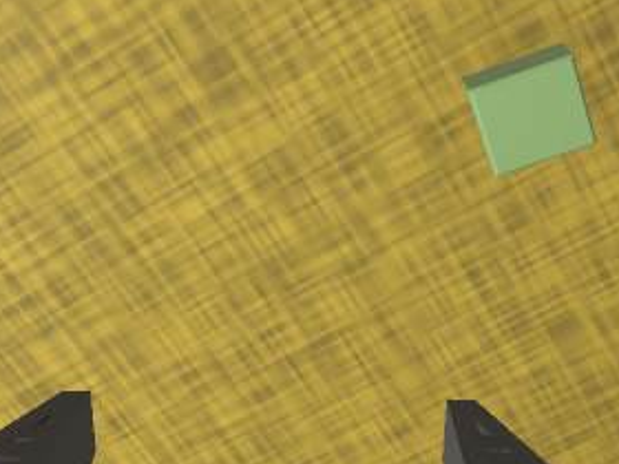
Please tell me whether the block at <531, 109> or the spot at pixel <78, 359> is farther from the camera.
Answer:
The spot at pixel <78, 359>, it's more distant.
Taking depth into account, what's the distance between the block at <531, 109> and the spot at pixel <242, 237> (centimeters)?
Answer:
The distance is about 13.6 centimeters.
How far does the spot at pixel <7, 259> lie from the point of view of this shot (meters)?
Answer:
It's roughly 0.422 meters from the lens.
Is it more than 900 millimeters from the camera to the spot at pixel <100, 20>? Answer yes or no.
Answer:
no
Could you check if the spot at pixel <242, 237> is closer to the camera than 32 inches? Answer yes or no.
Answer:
yes
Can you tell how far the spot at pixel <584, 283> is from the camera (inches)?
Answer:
16.4 inches or so.
